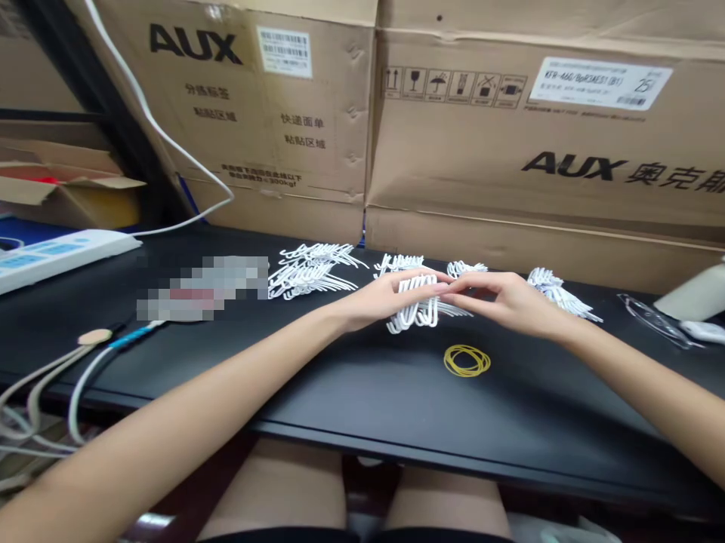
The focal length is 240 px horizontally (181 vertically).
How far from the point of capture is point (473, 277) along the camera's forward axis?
224 millimetres

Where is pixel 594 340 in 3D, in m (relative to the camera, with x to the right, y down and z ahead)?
(0.190, 0.076, 0.164)

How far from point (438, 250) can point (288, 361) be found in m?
0.370

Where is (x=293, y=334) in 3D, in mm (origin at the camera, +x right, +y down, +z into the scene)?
(-61, 77, 232)

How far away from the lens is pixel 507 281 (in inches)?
7.96

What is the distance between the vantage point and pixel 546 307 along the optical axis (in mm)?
181

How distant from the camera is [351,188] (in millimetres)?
434

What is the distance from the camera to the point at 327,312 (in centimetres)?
24.0

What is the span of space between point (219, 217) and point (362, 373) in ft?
1.737

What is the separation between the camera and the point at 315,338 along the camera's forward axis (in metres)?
0.237

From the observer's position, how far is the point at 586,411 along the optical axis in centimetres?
23.6

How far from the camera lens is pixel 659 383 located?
0.150 metres

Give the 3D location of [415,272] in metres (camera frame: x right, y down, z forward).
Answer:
(0.062, 0.002, 0.265)

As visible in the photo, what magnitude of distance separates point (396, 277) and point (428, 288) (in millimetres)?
46

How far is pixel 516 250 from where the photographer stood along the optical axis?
432 millimetres

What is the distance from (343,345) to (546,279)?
1.202ft
